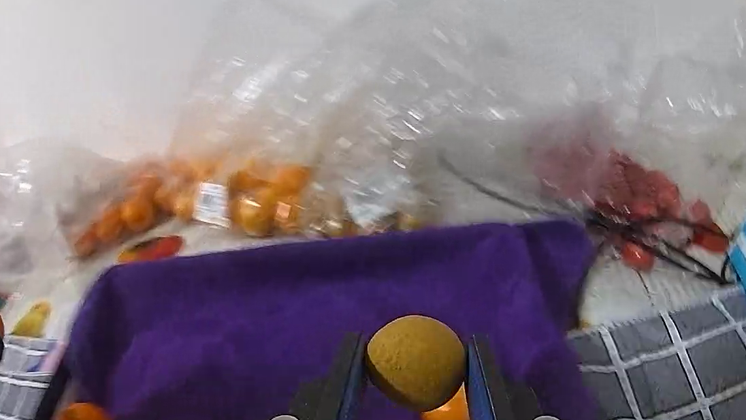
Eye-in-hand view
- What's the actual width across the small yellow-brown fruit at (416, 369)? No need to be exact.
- Close to 27 millimetres.
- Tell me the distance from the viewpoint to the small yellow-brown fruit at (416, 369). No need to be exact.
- The camera is 104 millimetres from the small yellow-brown fruit at (416, 369).
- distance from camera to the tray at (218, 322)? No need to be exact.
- Roughly 273 millimetres from the viewpoint.
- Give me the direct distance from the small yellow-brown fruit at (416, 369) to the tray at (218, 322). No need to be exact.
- Straight line: 222 millimetres.
